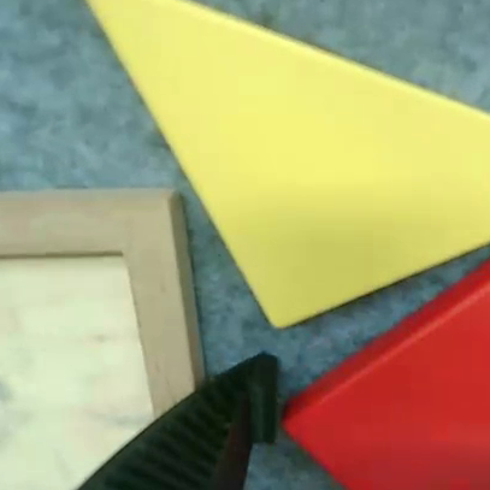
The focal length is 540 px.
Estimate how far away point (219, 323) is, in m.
0.114
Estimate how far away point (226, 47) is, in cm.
8.6
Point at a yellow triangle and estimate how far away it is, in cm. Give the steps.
Position in the image: (342, 178)
Endpoints: (268, 316), (362, 67)
Apparent span = √((362 − 268)² + (316 − 67)²) = 266 px
Actual span ≈ 4.6 cm
Depth = focal length × actual span ÷ apparent span = 540 × 4.6 ÷ 266 = 9.3 cm
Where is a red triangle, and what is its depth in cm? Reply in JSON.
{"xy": [414, 421], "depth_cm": 10.8}
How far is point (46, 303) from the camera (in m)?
0.110
